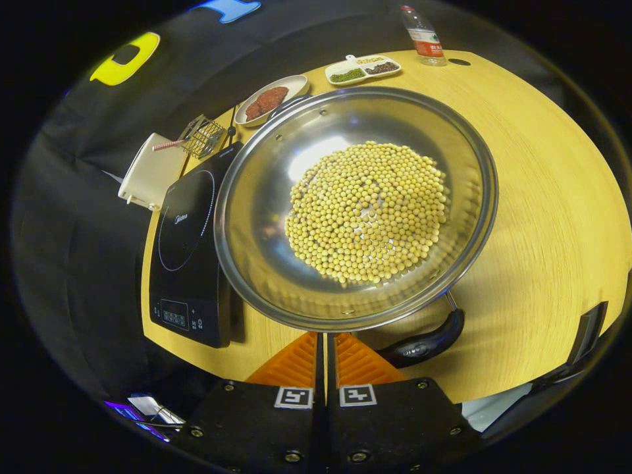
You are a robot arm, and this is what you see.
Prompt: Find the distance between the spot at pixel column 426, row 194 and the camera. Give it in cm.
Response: 16.9 centimeters

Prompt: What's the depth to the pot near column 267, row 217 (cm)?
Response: 23.0 centimeters

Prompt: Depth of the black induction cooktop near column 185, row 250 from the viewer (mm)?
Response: 271 millimeters

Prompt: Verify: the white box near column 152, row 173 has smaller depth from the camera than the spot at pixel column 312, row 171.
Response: no

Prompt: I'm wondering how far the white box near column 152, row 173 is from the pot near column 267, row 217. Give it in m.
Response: 0.429 meters

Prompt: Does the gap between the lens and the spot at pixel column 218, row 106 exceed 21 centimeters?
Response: yes

